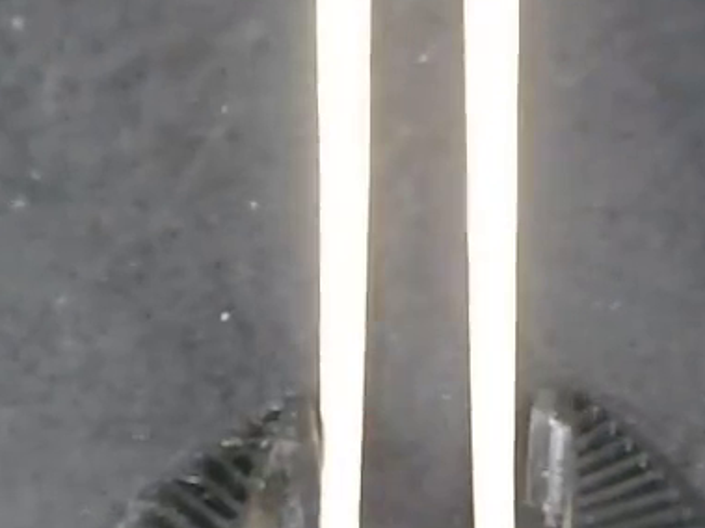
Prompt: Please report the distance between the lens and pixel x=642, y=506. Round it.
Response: 10 centimetres.

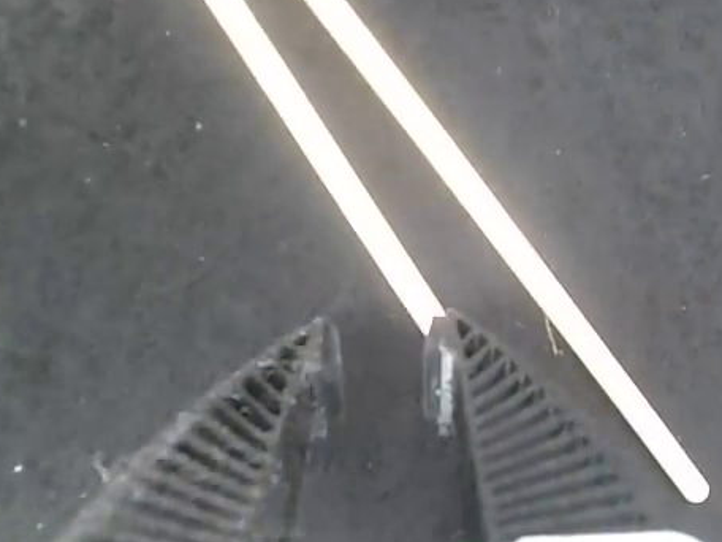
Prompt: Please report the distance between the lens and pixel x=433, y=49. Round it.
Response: 14 centimetres.

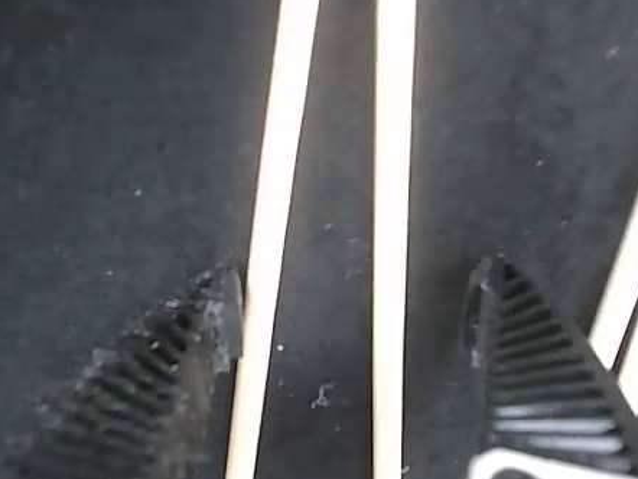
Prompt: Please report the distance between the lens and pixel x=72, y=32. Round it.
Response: 10 centimetres.

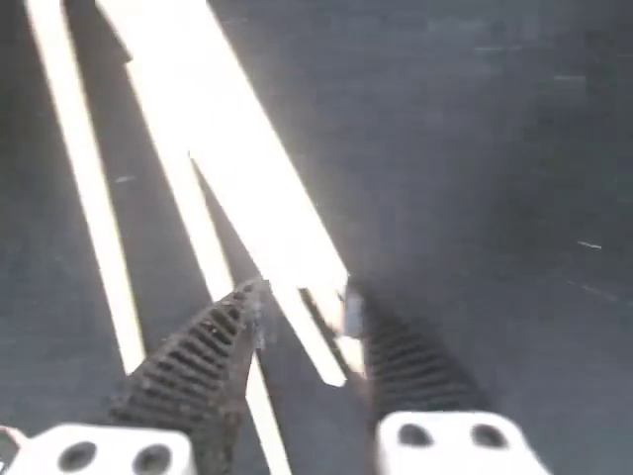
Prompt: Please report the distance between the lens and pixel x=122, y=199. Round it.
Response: 14 centimetres.

